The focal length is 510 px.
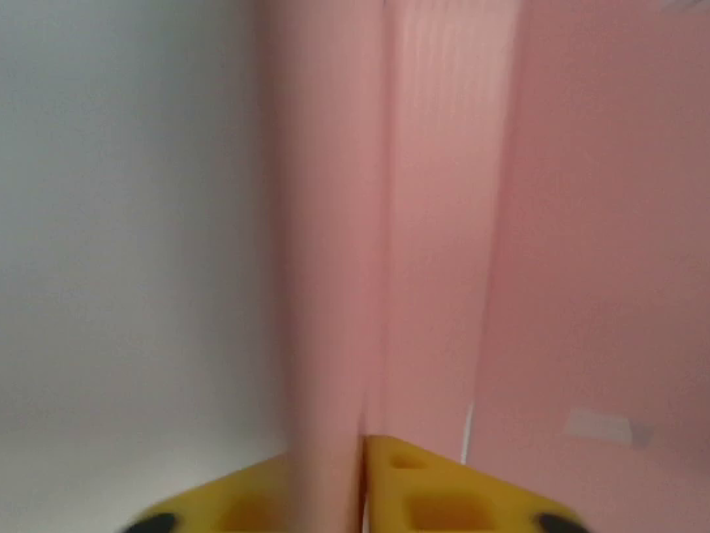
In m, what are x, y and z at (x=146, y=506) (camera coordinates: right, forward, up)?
(-0.088, 0.213, -0.101)

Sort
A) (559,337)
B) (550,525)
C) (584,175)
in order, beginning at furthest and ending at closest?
(559,337) → (584,175) → (550,525)

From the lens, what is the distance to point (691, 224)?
6.23 inches

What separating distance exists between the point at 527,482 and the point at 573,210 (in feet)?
0.352

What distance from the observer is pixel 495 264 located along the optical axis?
17.6cm

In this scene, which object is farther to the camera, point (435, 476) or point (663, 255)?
point (663, 255)

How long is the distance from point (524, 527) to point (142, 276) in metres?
0.183

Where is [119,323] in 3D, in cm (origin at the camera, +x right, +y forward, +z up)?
(-9.7, 21.0, -2.3)

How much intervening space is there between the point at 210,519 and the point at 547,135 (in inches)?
5.62

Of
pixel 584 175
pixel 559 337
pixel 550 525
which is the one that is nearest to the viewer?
pixel 550 525

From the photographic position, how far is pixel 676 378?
0.584ft

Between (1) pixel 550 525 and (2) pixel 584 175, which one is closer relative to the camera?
(1) pixel 550 525

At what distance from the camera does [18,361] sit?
20.0 cm

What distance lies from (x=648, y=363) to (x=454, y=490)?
0.460ft

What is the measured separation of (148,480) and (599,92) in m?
0.226

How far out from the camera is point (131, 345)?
213mm

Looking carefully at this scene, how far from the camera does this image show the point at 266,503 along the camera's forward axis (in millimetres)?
71

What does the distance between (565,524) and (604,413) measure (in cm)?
14.3

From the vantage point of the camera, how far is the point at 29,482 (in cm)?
19.0

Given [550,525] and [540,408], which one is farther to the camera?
[540,408]

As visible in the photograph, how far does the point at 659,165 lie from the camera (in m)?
0.154

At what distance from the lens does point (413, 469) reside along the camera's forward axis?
0.076m

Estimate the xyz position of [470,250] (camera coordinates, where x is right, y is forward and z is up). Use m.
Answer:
(0.039, 0.175, 0.006)
